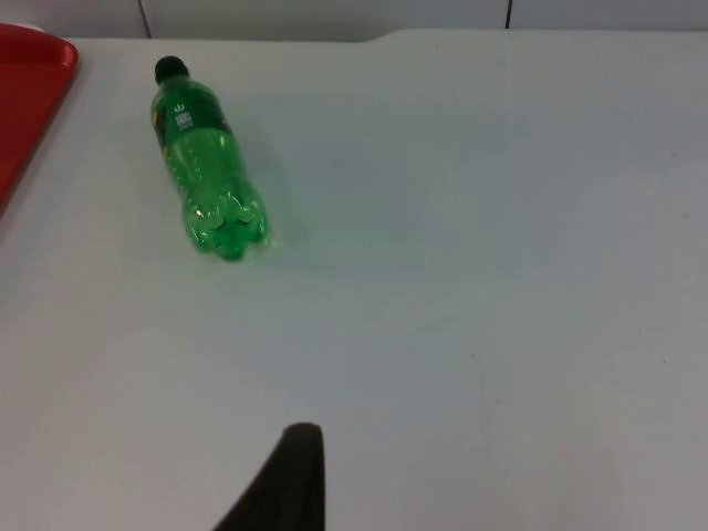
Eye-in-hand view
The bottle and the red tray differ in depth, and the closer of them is the bottle.
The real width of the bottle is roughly 58 mm.
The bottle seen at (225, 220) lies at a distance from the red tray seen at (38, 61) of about 359 mm.
